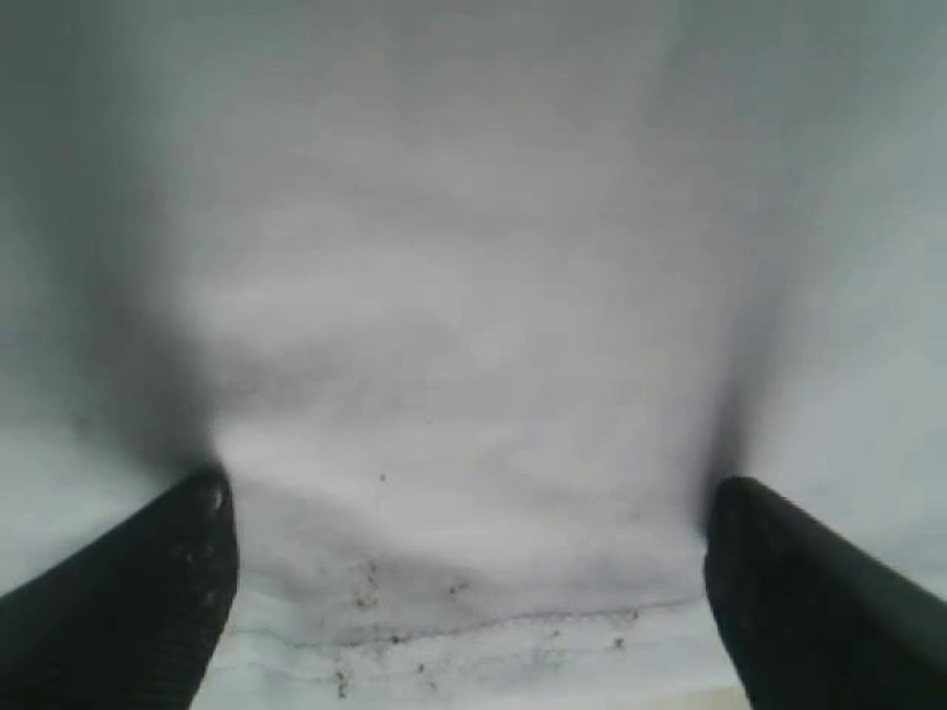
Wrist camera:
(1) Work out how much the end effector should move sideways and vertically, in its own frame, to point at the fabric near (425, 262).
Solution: Go 0.7 centimeters to the left and 4.1 centimeters up.
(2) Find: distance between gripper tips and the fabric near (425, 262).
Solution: I estimate 4.3 centimeters.
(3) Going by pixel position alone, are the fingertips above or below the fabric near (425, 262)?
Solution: In the photo, the fingertips are below the fabric near (425, 262).
